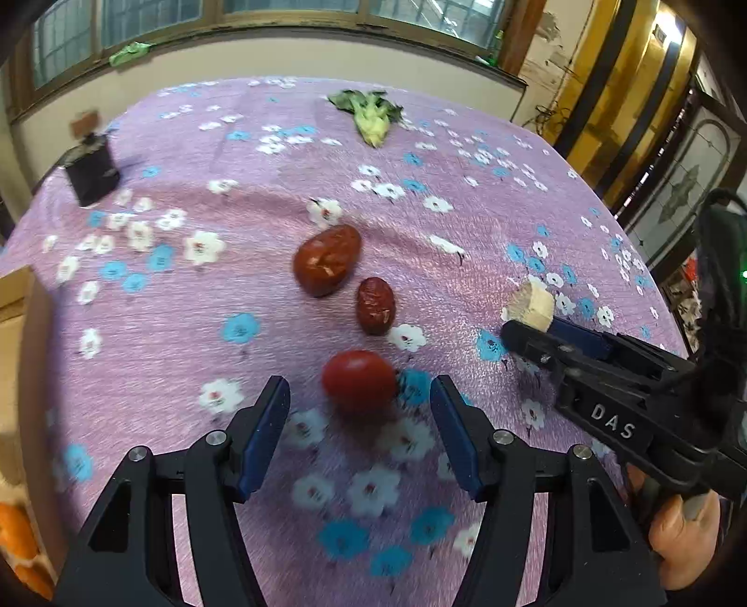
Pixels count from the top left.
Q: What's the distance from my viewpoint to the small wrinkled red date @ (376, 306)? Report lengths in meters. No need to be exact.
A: 0.15 meters
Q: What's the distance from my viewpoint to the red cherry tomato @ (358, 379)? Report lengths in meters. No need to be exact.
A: 0.12 meters
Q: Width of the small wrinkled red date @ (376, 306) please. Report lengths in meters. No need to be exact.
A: 0.02 meters
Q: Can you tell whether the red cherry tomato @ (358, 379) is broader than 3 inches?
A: no
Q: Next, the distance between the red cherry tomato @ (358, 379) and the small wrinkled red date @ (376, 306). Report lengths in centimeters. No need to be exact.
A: 4 centimeters
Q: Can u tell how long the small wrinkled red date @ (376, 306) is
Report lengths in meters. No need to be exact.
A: 0.03 meters
